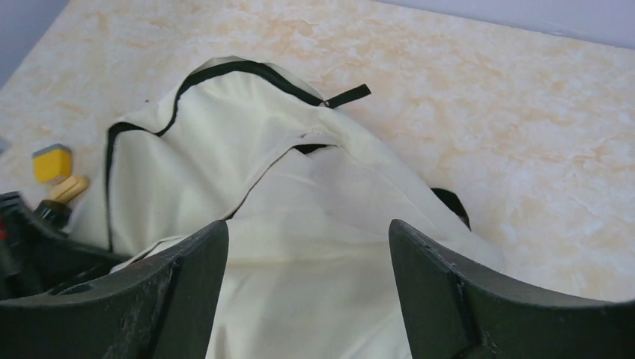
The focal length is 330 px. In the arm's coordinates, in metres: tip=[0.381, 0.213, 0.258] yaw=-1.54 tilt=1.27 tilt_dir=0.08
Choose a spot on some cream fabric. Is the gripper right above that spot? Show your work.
Cream fabric: pixel (358, 192)
Spot straight below the gripper: (339, 281)
Offset right in the image ≈ 0.025 m
Offset up in the image ≈ 0.080 m
Image right, in the arm's axes = (cos(yaw), sin(yaw)) = (cos(-1.54), sin(-1.54)) = (0.031, -1.000)
Image up, in the arm's axes = (-sin(yaw), cos(yaw)) = (1.000, 0.031)
Move = offset right · image right + offset up · image up = 0.025 · (0.031, -1.000) + 0.080 · (1.000, 0.031) = (0.081, -0.023) m
Target = tip + move = (0.381, 0.213) + (0.081, -0.023) = (0.462, 0.190) m
Distance to move = √(0.081² + (-0.023)²) = 0.084 m
Lined up (within 0.02 m)? 0.084 ≥ 0.02, so no
